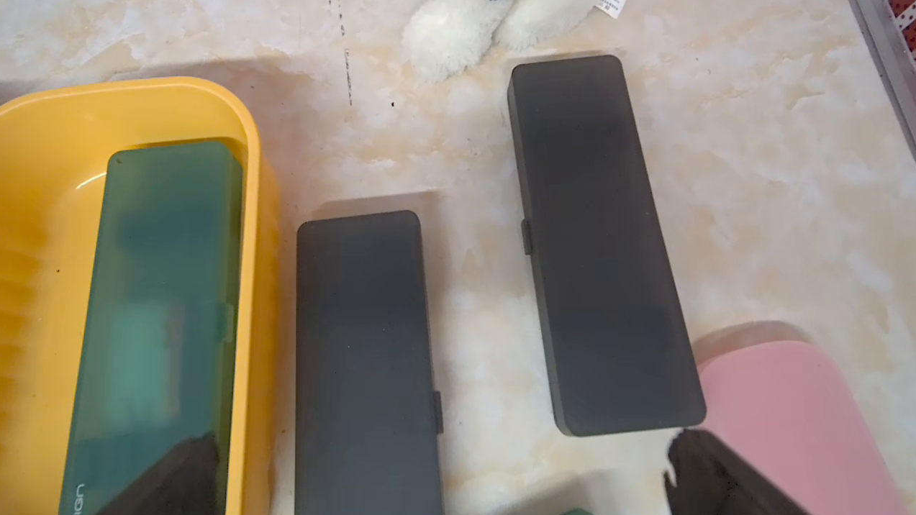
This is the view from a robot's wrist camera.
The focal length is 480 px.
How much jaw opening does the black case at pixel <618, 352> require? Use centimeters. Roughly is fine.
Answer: Close to 7 centimeters.
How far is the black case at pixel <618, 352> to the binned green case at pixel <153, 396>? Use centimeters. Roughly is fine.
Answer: approx 23 centimeters
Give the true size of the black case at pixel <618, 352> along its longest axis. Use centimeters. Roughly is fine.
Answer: 19 centimeters, roughly.
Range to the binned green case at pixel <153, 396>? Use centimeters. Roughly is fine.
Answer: Depth: 24 centimeters.
